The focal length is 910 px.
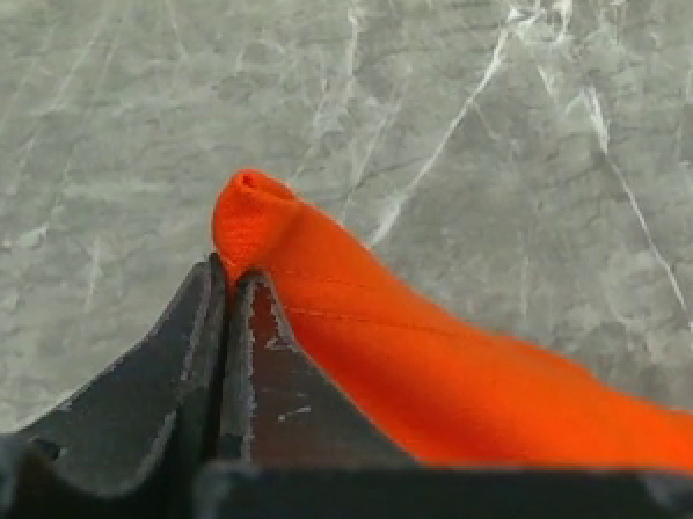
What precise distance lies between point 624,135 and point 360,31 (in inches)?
4.87

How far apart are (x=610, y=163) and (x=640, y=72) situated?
0.05 metres

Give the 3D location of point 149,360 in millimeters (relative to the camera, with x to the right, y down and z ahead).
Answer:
(-22, 11, 101)

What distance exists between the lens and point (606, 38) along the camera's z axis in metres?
0.42

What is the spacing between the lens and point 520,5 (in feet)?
1.37

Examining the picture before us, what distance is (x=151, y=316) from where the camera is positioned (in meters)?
0.34

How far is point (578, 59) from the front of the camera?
1.351 feet

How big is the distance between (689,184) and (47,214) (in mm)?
267

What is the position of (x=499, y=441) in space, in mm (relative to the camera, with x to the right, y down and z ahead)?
(43, 52, 270)

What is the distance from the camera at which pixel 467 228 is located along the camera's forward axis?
373 mm

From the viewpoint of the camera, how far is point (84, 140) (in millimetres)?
362

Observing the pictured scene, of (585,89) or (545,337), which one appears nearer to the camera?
(545,337)

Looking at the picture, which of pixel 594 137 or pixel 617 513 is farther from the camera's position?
pixel 594 137

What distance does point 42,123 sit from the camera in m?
0.36

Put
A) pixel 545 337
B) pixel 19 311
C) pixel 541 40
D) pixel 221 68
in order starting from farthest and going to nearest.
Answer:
pixel 541 40
pixel 221 68
pixel 545 337
pixel 19 311

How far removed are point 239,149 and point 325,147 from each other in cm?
3.6

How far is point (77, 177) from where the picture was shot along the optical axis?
35.5 cm

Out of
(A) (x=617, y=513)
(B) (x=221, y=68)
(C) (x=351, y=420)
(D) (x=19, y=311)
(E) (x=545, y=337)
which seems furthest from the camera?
(B) (x=221, y=68)

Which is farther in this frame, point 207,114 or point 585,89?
point 585,89

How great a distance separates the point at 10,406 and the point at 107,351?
0.04 meters

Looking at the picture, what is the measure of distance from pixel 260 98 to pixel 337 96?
0.108 feet

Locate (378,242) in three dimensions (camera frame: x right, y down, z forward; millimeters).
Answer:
(12, -7, 364)

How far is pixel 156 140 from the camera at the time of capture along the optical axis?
1.202 ft
